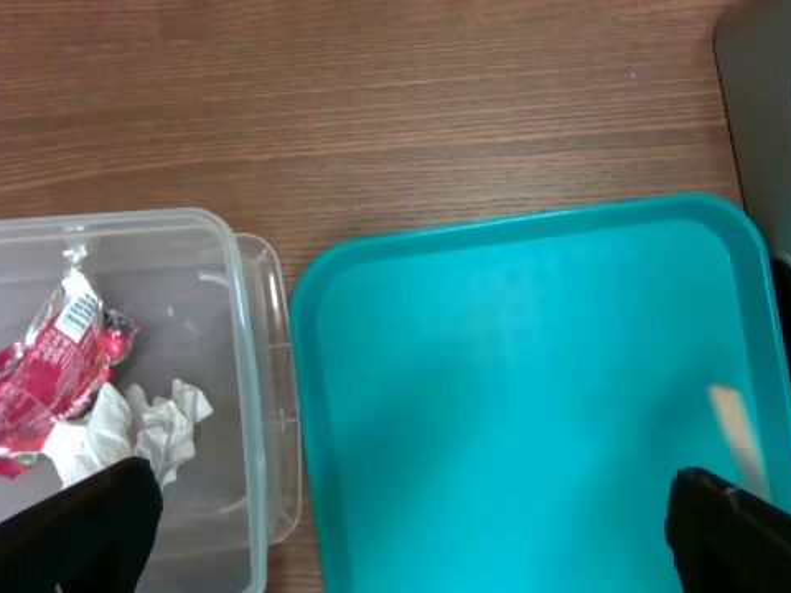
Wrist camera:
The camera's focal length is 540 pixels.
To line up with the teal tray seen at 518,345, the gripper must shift right.
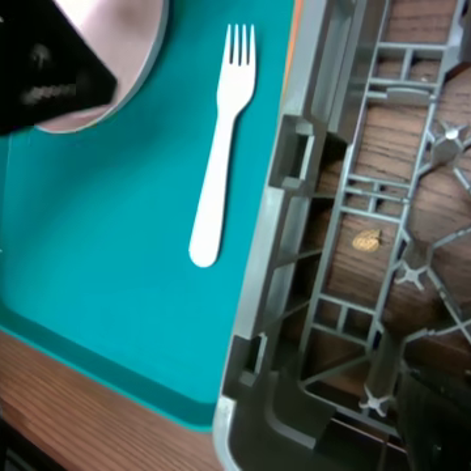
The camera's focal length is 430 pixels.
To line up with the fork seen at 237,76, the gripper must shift right.
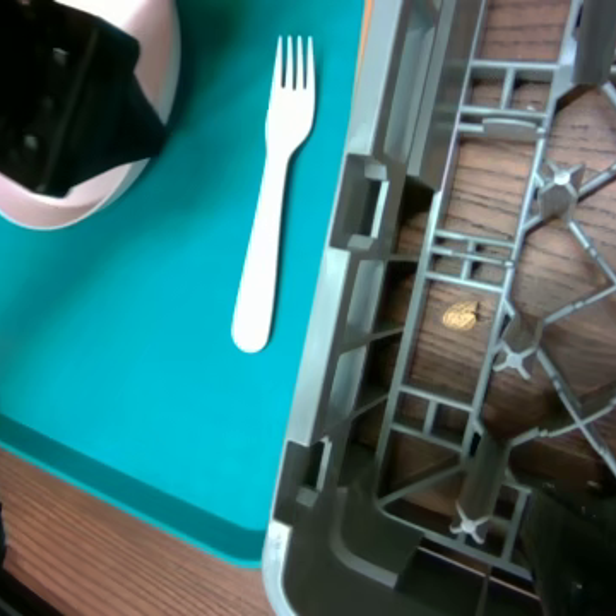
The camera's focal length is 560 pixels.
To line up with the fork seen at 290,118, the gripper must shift right.
